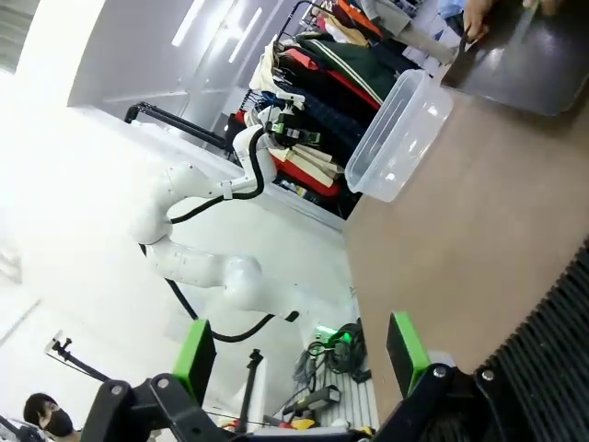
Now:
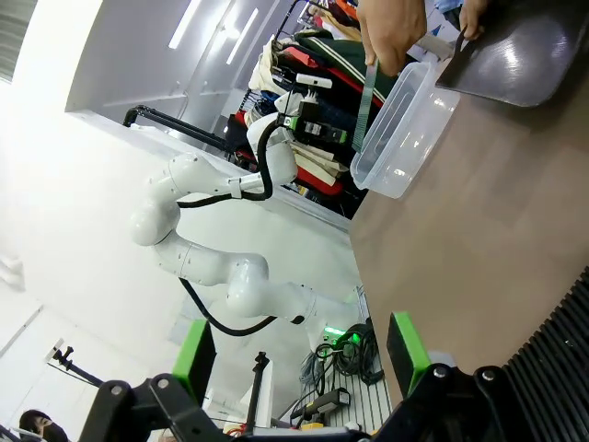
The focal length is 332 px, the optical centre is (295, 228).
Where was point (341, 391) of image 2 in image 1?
[332, 389]
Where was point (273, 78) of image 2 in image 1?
[274, 79]
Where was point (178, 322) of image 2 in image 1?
[175, 319]
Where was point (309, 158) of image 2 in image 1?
[308, 160]
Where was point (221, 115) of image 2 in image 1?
[222, 113]
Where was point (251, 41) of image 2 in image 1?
[254, 41]
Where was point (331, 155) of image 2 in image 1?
[329, 156]
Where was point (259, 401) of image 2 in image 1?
[252, 398]
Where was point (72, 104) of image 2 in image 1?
[74, 99]
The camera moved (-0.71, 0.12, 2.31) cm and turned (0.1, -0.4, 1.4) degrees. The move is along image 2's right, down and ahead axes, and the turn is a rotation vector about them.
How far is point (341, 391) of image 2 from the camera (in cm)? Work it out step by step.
In image 1: (332, 389)
Lens distortion: too large to triangulate
Depth ≈ 79.6 cm
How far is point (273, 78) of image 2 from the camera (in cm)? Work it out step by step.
In image 1: (274, 79)
Lens distortion: too large to triangulate
Depth ≈ 176.6 cm
